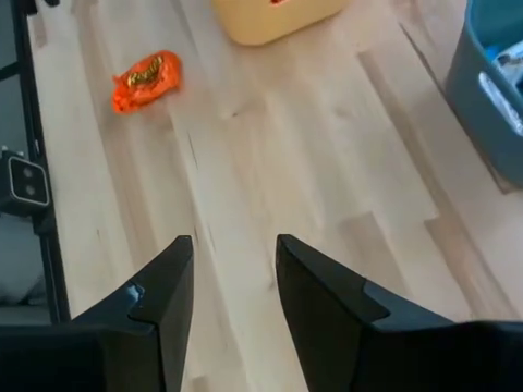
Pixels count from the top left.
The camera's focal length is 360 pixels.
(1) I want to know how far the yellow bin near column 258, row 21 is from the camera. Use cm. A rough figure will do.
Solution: 30 centimetres
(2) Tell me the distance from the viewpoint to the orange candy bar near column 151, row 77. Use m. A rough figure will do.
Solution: 0.34 metres
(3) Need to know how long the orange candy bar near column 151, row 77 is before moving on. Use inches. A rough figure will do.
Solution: 3 inches
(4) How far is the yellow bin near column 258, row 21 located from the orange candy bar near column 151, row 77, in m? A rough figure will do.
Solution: 0.11 metres
